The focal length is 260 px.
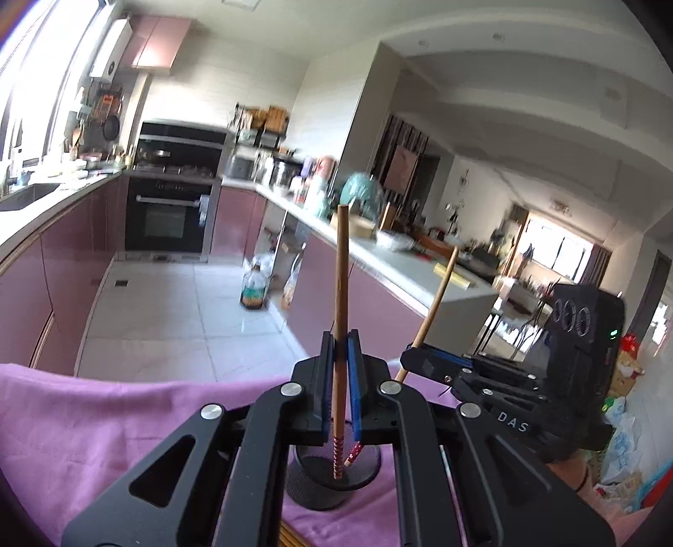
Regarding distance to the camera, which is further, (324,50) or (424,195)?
(424,195)

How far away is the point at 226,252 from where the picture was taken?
2.191 meters

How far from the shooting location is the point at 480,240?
4.906m

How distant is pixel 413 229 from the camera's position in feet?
7.909

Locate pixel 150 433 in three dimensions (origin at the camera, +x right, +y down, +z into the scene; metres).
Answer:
(-0.236, 0.205, 0.213)

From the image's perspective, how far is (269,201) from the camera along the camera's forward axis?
1.878m

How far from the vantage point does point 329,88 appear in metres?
1.787

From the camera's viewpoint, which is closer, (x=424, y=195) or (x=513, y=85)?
(x=513, y=85)

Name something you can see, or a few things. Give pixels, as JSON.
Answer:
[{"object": "black mesh cup", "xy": [332, 484]}, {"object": "wooden chopstick", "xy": [340, 269]}]

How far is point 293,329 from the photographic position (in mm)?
1458

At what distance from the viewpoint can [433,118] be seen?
2.886m

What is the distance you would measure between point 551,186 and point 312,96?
3863 mm

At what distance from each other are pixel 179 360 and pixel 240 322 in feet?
1.783

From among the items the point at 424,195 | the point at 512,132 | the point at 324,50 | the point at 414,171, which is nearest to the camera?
the point at 324,50

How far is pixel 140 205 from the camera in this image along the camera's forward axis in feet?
5.112

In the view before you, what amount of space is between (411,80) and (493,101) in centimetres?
88.4

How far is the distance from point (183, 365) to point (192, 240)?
122.5 cm

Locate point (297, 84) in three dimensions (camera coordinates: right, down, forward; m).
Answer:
(-0.424, -1.977, 2.201)
